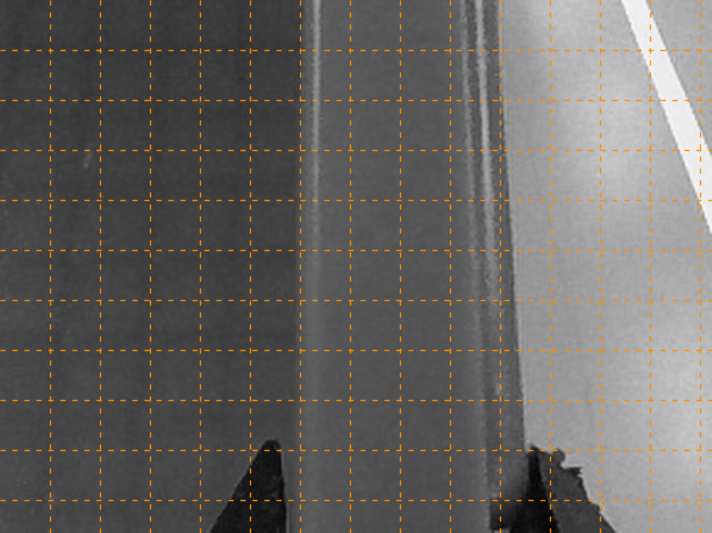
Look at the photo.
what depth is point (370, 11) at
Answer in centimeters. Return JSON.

{"answer_cm": 9.1}

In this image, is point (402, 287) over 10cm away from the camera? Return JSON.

{"answer": false}

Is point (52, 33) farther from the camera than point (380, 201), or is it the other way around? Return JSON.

{"answer": "point (52, 33)"}

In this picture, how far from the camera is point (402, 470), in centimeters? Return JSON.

{"answer_cm": 7.7}

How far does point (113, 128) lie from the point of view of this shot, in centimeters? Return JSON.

{"answer_cm": 26.4}

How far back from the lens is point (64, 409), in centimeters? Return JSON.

{"answer_cm": 23.6}

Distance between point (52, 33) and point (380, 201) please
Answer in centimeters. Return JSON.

{"answer_cm": 21.5}

